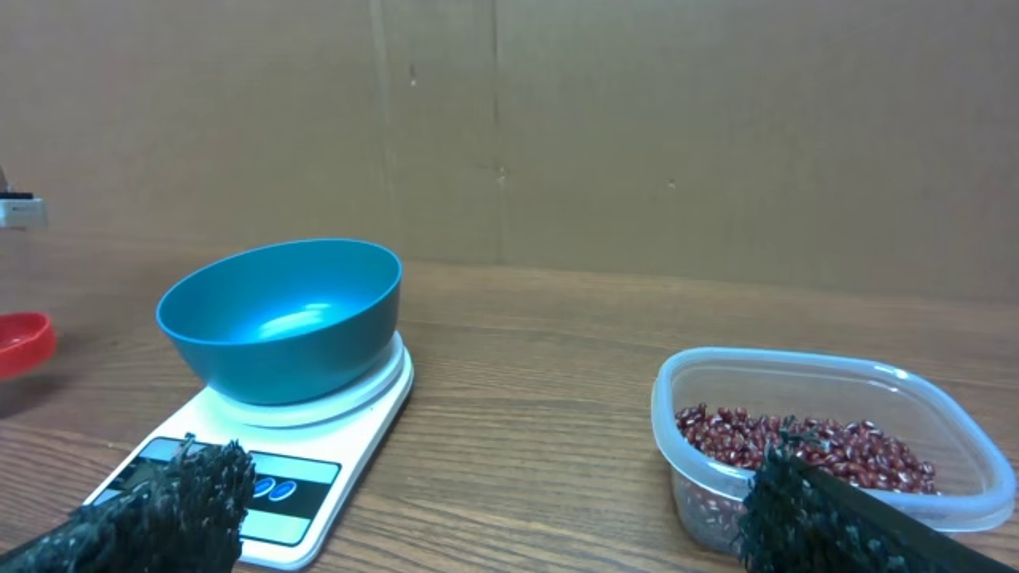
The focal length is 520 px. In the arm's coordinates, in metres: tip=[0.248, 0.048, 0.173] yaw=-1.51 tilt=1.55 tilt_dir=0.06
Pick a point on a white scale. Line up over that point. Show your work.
White scale: at (309, 440)
Where the gripper would land: below the image
Offset right in the image ≈ -0.134 m
Offset up in the image ≈ 0.188 m
Image right, in the arm's axes = (cos(yaw), sin(yaw)) = (cos(-1.51), sin(-1.51)) = (0.061, -0.998)
Image up, in the arm's axes = (-sin(yaw), cos(yaw)) = (0.998, 0.061)
Move = offset right × image right + offset up × image up = -0.134 × (0.061, -0.998) + 0.188 × (0.998, 0.061) = (0.179, 0.145) m
Goal = tip + move = (0.248, 0.048) + (0.179, 0.145) = (0.427, 0.193) m
Distance to move = √(0.179² + 0.145²) = 0.230 m
Lined up to begin with (within 0.02 m)? 0.230 ≥ 0.02, so no
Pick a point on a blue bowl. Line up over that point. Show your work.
Blue bowl: at (277, 320)
Where the gripper would land: below the image
Offset right in the image ≈ -0.201 m
Offset up in the image ≈ 0.310 m
Image right, in the arm's axes = (cos(yaw), sin(yaw)) = (cos(-1.51), sin(-1.51)) = (0.061, -0.998)
Image up, in the arm's axes = (-sin(yaw), cos(yaw)) = (0.998, 0.061)
Move = offset right × image right + offset up × image up = -0.201 × (0.061, -0.998) + 0.310 × (0.998, 0.061) = (0.297, 0.220) m
Goal = tip + move = (0.248, 0.048) + (0.297, 0.220) = (0.545, 0.268) m
Distance to move = √(0.297² + 0.220²) = 0.370 m
Lined up to begin with (within 0.02 m)? 0.370 ≥ 0.02, so no
